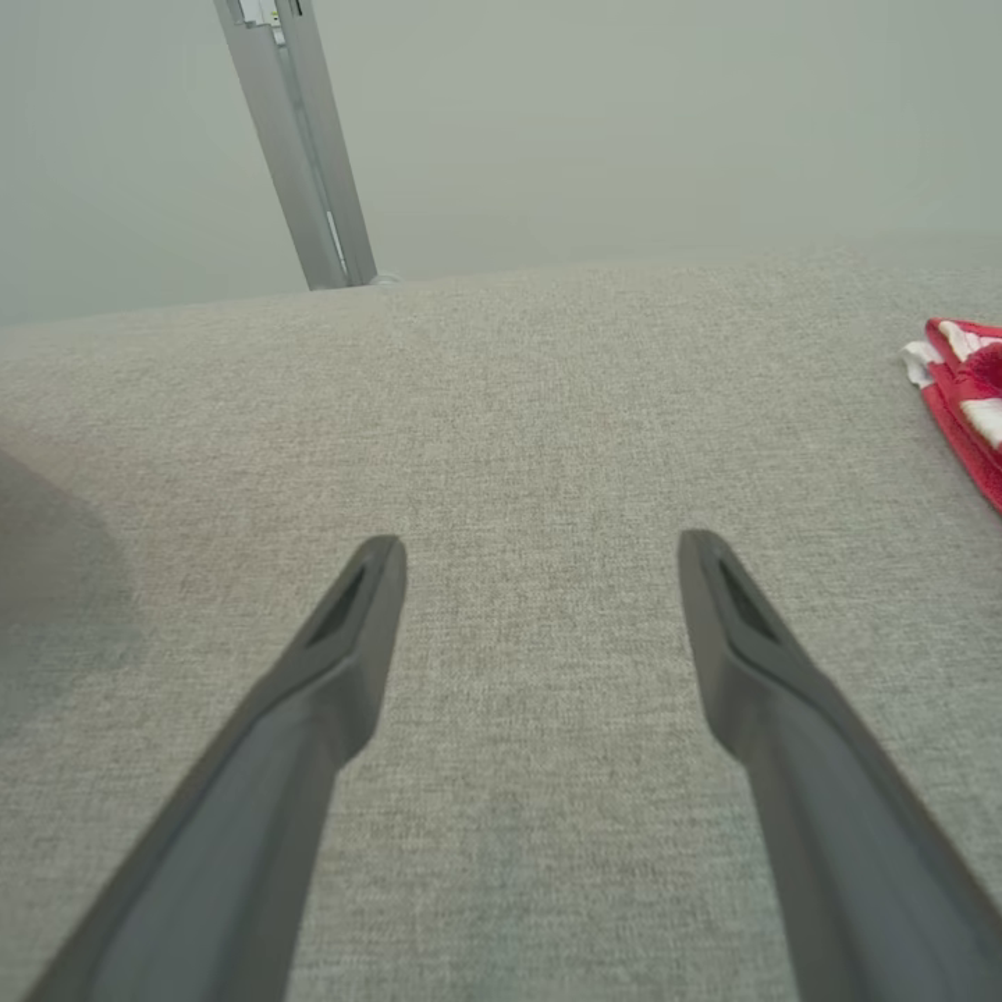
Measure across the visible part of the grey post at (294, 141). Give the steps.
True size ~ 7.6 cm
Edges: (262, 149), (341, 130)
Size in pixels = sqrt((341 - 262)**2 + (149 - 130)**2) = 81 px
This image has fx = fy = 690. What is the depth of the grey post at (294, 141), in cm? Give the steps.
Depth = focal length * true size / size in pixels = 690 * 7.6 / 81 = 64.7 cm
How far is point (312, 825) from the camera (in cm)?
7.1
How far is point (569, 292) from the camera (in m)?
0.336
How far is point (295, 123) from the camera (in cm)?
60.9
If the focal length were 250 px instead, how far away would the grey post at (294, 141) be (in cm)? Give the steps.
Depth = focal length * true size / size in pixels = 250 * 7.6 / 81 = 23.5 cm
